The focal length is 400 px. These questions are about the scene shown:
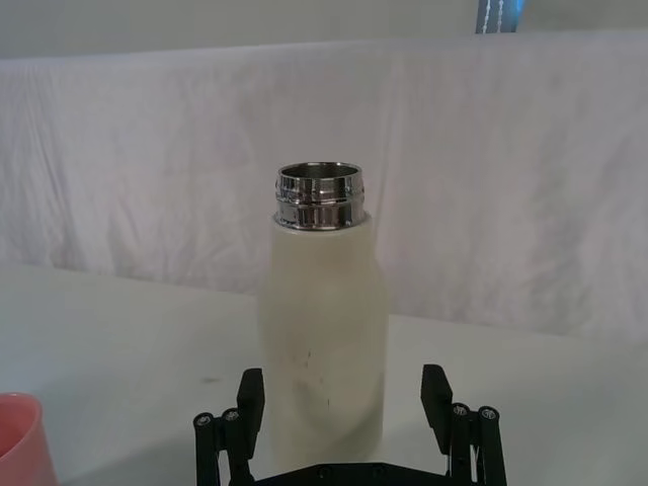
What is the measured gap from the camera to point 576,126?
41.6 cm

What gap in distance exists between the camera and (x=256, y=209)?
0.56 m

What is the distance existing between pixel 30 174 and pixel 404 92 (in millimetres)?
617

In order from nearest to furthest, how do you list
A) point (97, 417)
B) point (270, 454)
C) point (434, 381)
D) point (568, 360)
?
point (434, 381) → point (270, 454) → point (97, 417) → point (568, 360)

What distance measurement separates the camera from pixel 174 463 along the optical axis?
0.30 m

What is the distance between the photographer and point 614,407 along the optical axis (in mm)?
334

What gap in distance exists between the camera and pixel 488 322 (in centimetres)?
52.1

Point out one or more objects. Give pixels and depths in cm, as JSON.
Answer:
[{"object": "thermos", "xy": [322, 335], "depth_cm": 17.1}]

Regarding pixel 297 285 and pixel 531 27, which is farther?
pixel 531 27

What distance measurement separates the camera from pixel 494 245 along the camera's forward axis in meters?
0.48

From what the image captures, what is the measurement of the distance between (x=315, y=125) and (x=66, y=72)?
0.38 m

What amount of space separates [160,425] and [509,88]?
0.47 meters

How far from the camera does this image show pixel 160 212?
0.61m

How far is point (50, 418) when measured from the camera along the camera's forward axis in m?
0.34

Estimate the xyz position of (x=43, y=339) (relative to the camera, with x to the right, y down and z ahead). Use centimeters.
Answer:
(-32.4, 10.3, 44.9)

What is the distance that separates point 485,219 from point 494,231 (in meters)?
0.02

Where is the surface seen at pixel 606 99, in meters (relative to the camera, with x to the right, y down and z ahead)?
(0.283, -0.152, 0.401)

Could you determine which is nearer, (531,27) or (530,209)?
(530,209)
